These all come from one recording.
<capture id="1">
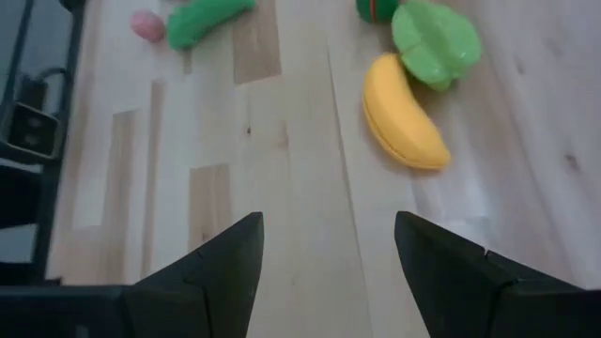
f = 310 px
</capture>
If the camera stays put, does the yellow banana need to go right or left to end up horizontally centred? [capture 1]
left
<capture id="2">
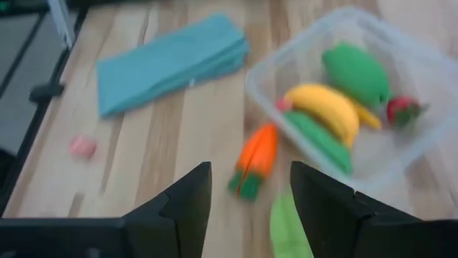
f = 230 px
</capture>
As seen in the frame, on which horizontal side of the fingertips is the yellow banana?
right
